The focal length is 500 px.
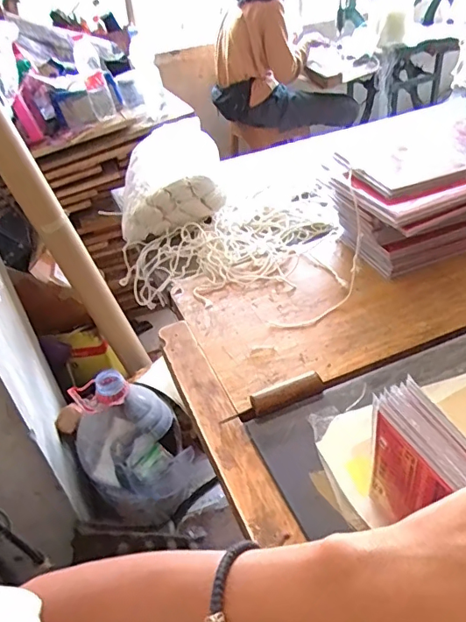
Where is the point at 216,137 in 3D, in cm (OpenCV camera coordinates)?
(-8.4, -90.3, 259.5)

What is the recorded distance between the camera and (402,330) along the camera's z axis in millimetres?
510

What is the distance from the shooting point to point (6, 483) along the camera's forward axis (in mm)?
1013

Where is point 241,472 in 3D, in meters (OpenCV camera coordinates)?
(0.007, 0.129, 0.398)

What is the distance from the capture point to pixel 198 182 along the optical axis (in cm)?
69.7

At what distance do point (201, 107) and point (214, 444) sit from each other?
8.712 ft

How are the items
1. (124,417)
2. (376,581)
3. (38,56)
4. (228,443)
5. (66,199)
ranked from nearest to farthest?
(376,581) → (228,443) → (124,417) → (66,199) → (38,56)

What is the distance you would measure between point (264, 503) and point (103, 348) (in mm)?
1230

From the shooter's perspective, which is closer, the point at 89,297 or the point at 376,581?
the point at 376,581

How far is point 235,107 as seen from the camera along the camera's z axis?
2.398m

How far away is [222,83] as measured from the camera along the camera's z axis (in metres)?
2.271

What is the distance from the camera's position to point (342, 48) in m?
2.385

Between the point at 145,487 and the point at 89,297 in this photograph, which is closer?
the point at 145,487

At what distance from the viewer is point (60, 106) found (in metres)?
1.602

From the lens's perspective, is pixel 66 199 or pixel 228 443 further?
pixel 66 199

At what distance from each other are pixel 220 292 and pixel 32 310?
928 millimetres

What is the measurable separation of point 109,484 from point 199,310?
2.533 ft

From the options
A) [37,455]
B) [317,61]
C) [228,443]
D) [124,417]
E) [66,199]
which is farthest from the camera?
[317,61]

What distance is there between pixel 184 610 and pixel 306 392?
212 mm

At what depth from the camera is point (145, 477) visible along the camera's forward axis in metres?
1.140

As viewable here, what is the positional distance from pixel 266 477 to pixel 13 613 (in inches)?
7.49

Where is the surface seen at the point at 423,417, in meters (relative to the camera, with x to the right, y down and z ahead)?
(0.109, 0.061, 0.287)

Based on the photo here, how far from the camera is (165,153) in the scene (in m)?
0.844
